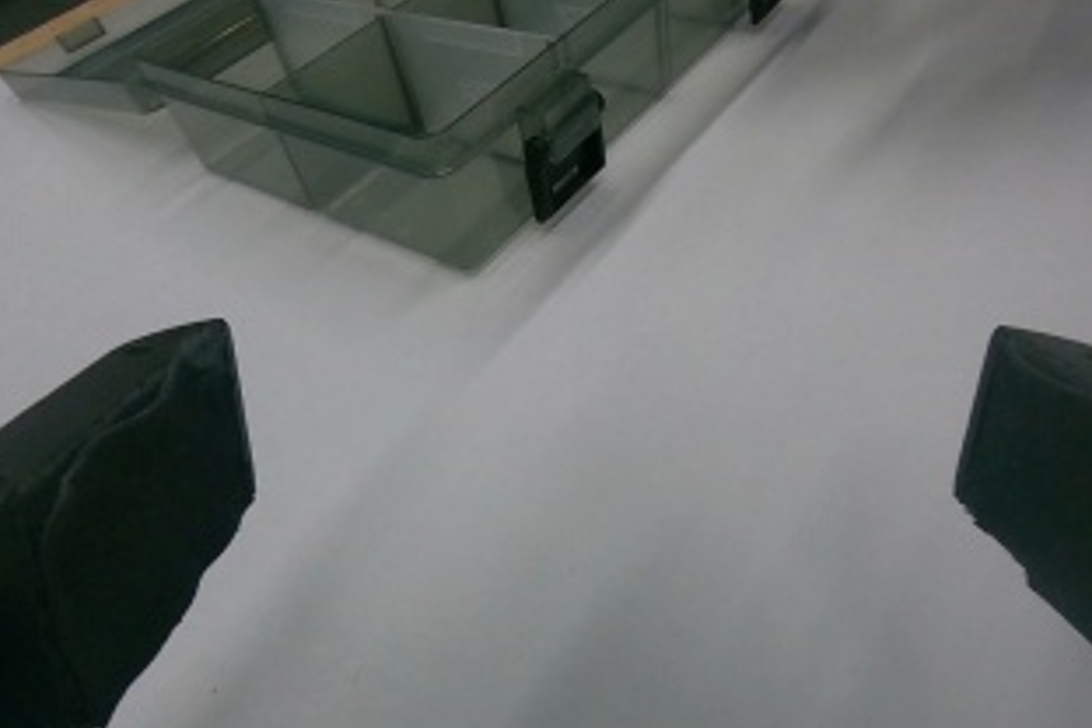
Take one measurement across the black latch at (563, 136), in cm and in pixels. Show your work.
Real size ≈ 3.0 cm
Opposite edges: (563, 82), (563, 201)
Size in pixels = 201 - 82 = 119 px
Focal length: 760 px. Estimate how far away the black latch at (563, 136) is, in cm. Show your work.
Distance from the camera = focal length * real size / size in pixels = 760 * 3.0 / 119 = 19.2 cm
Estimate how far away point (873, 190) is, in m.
0.196
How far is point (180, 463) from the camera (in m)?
0.078
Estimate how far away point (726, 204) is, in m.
0.202
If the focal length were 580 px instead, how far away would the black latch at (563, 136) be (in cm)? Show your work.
Distance from the camera = focal length * real size / size in pixels = 580 * 3.0 / 119 = 14.6 cm
